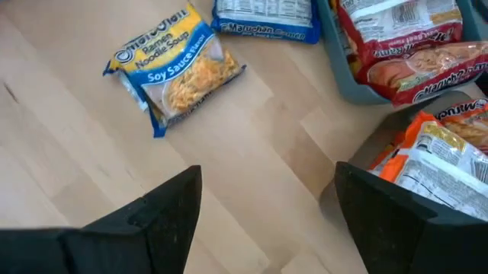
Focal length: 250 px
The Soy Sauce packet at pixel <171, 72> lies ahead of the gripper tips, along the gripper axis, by 18.4 centimeters.
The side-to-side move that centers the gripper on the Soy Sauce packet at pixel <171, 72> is 9.0 centimeters left.
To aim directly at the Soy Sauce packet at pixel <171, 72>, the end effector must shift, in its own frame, up.
